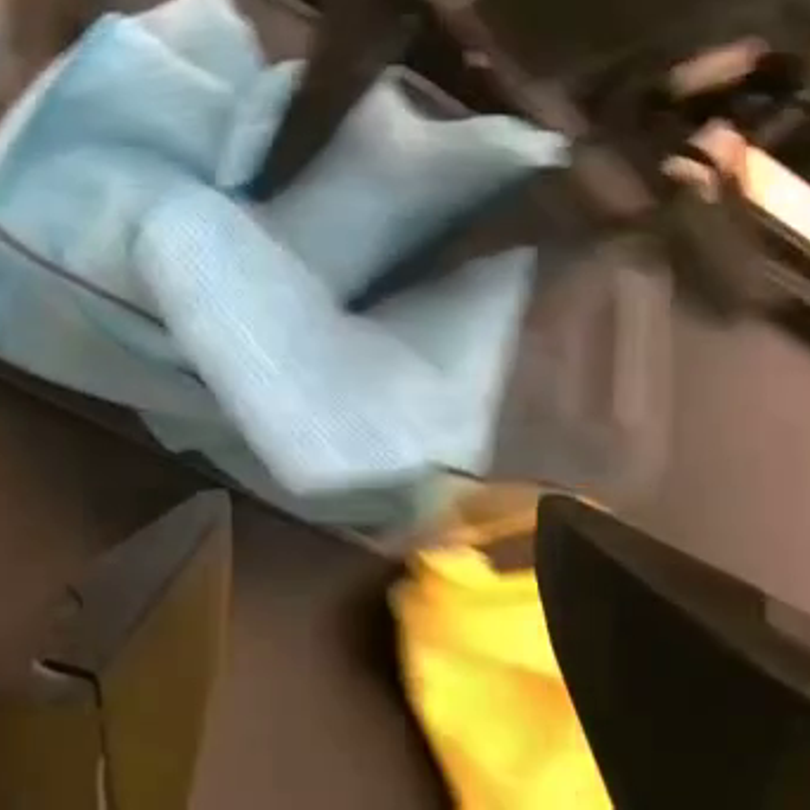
Operator: To reach the yellow towel at 486,690, how far do I go left or right, up or down, forward or back? [inches]
Robot: right: 2 inches / down: 5 inches / forward: 4 inches
Operator: Fingertips: closer than 2 inches to the turquoise microfiber towel at 335,403? True or false?
Robot: false
